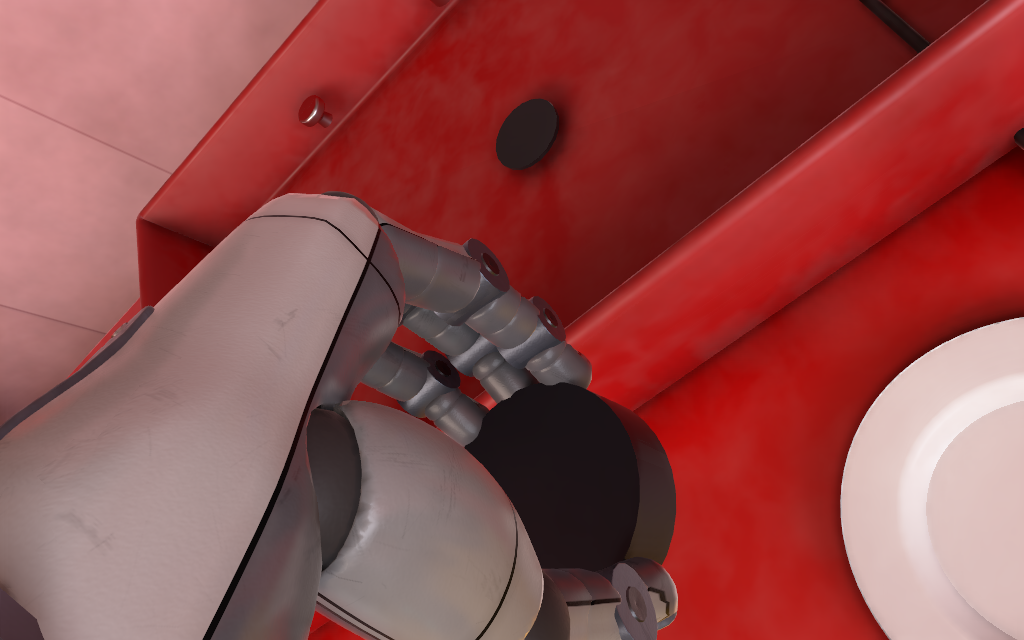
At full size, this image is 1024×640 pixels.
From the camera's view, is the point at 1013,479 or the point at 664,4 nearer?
the point at 1013,479

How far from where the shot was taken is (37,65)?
128.4 cm

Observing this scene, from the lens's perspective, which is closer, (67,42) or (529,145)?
(529,145)

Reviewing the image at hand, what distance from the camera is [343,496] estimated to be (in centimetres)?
9.5

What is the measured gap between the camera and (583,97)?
683mm

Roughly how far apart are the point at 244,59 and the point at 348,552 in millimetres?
1476

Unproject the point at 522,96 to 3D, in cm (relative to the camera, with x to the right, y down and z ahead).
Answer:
(1.0, -21.8, 73.5)

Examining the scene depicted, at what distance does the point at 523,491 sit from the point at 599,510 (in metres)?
0.024

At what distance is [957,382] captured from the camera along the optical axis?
43.2 cm

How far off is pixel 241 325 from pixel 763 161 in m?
0.515

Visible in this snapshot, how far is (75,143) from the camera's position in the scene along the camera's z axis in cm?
141.5

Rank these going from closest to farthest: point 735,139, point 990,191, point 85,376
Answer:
1. point 85,376
2. point 990,191
3. point 735,139

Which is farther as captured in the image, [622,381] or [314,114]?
[314,114]

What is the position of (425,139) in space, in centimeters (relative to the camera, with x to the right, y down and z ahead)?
(-9.3, -19.4, 81.2)

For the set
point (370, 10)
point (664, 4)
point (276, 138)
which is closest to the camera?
point (664, 4)

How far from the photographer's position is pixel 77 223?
5.085 feet

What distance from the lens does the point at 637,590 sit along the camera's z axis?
15.3cm

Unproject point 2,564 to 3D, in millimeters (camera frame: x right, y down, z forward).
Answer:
(-46, 22, 68)

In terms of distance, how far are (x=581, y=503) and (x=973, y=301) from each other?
378mm

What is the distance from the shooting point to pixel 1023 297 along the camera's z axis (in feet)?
1.432

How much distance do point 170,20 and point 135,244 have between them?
0.541 metres

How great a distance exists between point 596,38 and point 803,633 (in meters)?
0.518

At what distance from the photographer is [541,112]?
0.682 meters
